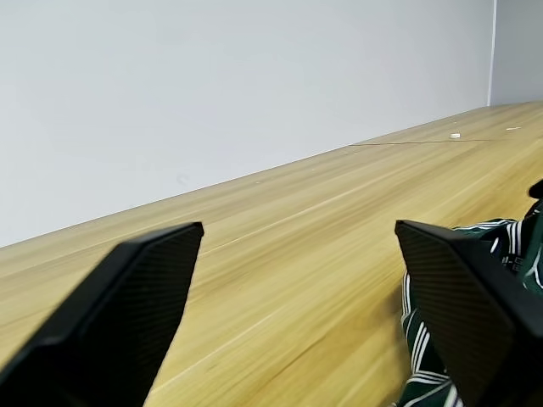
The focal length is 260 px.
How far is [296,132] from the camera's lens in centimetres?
83.0

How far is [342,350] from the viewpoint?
0.197m

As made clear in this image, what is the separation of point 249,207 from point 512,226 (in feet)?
1.327

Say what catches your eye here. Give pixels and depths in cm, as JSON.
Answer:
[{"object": "bare white wall", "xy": [212, 86], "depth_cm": 67.7}]

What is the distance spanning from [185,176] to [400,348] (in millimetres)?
653

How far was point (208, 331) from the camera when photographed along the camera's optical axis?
23.7 cm

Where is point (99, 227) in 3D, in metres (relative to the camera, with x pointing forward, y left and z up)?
(0.568, 0.398, -0.022)

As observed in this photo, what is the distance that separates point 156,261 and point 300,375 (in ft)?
0.533

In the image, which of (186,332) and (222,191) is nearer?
(186,332)

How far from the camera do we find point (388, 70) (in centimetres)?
93.8

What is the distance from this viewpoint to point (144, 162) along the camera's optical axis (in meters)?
0.638

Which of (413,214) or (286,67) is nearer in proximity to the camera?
(413,214)

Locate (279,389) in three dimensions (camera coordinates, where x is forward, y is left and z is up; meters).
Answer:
(0.179, 0.000, -0.119)

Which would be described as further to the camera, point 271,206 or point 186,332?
point 271,206

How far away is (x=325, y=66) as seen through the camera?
0.819 meters

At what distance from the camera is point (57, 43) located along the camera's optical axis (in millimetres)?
488

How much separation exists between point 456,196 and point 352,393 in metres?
0.368

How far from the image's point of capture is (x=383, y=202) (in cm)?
43.6
